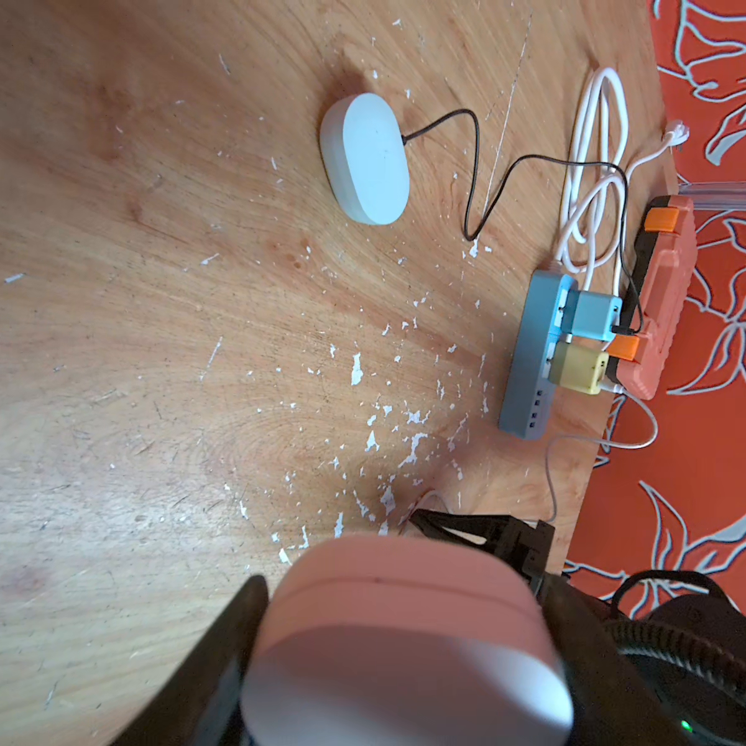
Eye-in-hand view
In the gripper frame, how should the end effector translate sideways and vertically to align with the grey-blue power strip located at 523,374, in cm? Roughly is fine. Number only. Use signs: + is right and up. (12, -11)
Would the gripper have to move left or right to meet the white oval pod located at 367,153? left
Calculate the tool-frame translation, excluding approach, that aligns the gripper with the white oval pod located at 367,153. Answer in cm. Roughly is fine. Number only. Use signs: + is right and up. (-2, 8)
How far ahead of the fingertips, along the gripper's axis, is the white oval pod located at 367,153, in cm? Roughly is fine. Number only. 17
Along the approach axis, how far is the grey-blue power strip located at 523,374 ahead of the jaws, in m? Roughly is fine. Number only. 0.30
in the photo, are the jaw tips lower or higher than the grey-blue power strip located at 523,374 lower
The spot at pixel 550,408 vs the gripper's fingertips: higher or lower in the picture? higher
